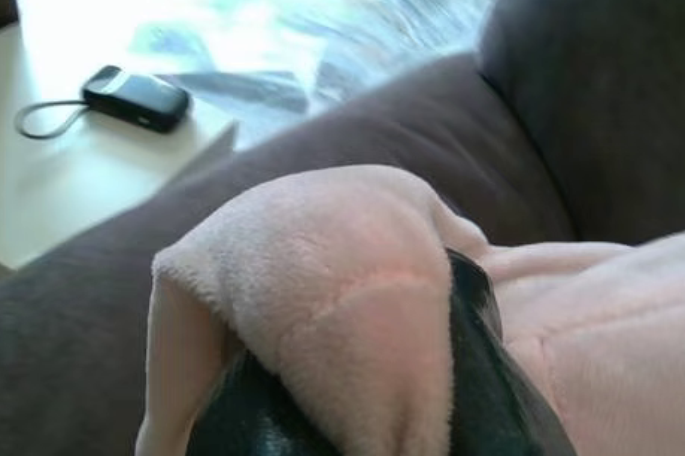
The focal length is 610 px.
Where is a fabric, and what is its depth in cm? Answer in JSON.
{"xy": [630, 46], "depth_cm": 45.0}
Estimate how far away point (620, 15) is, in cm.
45.2
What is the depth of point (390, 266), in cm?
6.2
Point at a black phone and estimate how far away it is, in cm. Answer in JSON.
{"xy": [144, 100], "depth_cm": 73.0}
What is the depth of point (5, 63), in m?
0.755
